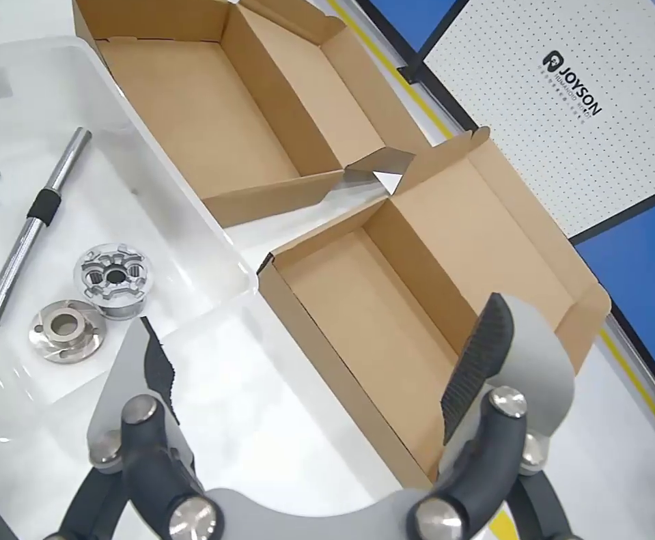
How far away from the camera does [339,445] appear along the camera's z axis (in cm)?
34.8

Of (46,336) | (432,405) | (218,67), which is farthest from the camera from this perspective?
(218,67)

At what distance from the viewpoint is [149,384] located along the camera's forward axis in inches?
3.52

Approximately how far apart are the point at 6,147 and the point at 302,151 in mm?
318

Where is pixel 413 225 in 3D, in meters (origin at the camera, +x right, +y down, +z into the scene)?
(0.111, -0.056, 0.444)

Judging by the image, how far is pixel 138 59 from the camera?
0.426m

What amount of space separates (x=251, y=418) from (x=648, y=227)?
2184 mm

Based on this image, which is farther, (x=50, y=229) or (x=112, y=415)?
(x=50, y=229)

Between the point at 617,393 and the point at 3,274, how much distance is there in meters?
2.454

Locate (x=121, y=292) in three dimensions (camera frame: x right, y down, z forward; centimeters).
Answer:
(-17.7, 2.1, 27.8)

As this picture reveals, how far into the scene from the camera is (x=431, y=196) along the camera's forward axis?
0.485 meters

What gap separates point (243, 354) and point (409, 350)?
219 millimetres

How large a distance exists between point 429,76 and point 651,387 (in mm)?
2365

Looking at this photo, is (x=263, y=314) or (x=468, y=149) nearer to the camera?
(x=263, y=314)

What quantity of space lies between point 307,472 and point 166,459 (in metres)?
0.302

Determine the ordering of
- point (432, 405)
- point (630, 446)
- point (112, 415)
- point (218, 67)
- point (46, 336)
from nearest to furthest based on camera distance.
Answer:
point (112, 415), point (46, 336), point (432, 405), point (218, 67), point (630, 446)

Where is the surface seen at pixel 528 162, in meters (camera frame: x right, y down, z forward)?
(1.137, -0.605, 1.856)

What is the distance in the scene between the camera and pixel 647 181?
5.134 feet

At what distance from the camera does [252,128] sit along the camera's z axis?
46.8 centimetres

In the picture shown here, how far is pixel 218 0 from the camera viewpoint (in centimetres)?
46.8

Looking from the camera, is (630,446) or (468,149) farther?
(630,446)

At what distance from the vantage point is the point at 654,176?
153.9 cm

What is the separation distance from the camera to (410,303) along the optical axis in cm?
47.0
